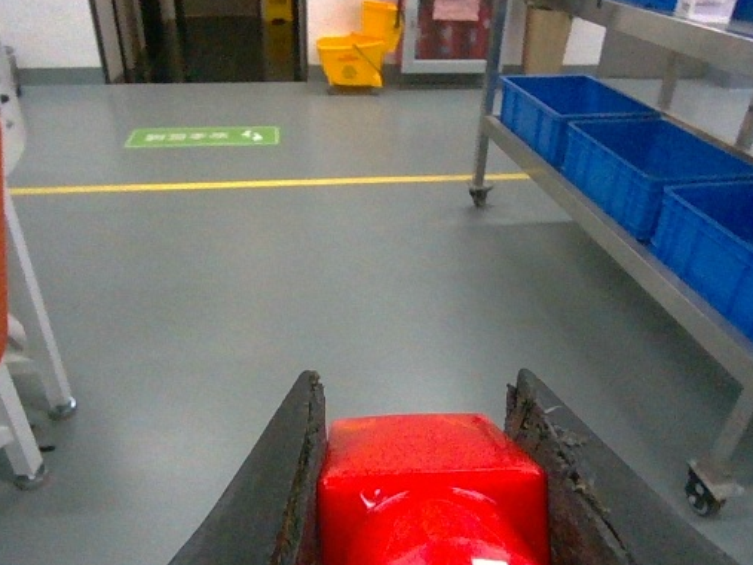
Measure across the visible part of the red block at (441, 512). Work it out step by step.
Actual span: about 3.1 cm
Edges: (320, 512), (547, 512)
Apparent span = 547 - 320 = 227 px
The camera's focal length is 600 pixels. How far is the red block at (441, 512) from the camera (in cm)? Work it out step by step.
Distance from the camera = focal length * actual span / apparent span = 600 * 3.1 / 227 = 8.2 cm
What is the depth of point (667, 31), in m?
1.253
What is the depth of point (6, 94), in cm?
117.3
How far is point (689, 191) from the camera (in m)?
1.375
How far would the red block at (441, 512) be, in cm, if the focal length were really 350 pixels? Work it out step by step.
Distance from the camera = focal length * actual span / apparent span = 350 * 3.1 / 227 = 4.8 cm
